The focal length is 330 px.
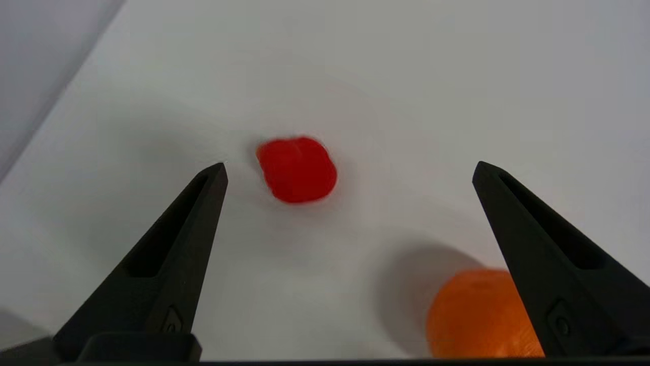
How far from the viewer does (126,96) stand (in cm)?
26.5

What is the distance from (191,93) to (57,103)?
0.117m

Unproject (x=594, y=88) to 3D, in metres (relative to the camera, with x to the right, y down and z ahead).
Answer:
(0.183, -0.069, 0.224)

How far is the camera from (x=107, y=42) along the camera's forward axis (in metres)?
0.275

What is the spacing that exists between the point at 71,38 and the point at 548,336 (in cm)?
34.7

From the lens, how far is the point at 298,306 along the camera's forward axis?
0.223m

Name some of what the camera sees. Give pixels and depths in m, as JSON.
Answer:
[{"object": "duck", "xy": [297, 169], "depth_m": 0.210}]

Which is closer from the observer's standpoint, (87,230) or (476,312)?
(476,312)

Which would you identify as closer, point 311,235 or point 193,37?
point 311,235

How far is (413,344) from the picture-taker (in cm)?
21.0

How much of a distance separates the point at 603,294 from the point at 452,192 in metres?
0.159

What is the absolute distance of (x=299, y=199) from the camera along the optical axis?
8.64 inches

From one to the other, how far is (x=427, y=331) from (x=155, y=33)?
30.8cm

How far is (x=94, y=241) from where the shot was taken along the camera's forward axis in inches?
9.73

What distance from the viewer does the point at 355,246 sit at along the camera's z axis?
0.738ft

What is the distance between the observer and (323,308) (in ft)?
0.725

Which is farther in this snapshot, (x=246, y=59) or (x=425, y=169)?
(x=246, y=59)

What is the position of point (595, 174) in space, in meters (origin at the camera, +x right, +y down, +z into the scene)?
(0.176, -0.009, 0.215)
